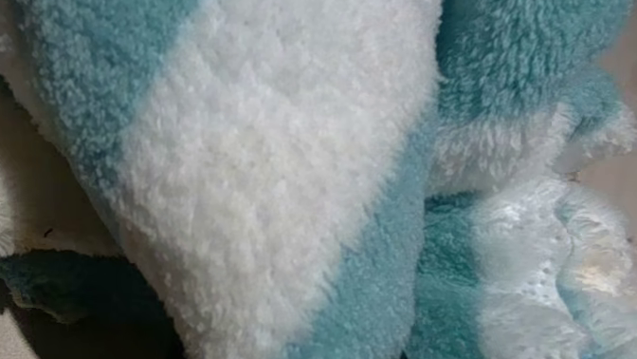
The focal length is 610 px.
### How much is the distance from the spot at pixel (74, 330) to the spot at pixel (74, 311) in mm? Return JSON.
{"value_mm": 7}

### How far back from the lens is the spot at pixel (6, 286) in mm? Return JSON.
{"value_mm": 130}

### How far away from the viewer does the spot at pixel (37, 338) sit in mm? Return JSON.
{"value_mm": 127}

